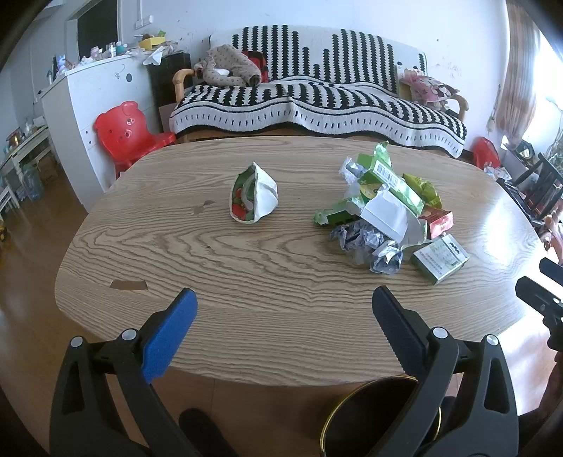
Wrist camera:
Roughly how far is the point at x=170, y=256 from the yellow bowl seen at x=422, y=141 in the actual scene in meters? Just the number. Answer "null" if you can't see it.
null
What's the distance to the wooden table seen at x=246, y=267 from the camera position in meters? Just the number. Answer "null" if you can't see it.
0.256
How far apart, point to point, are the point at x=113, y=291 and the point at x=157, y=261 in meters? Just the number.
0.082
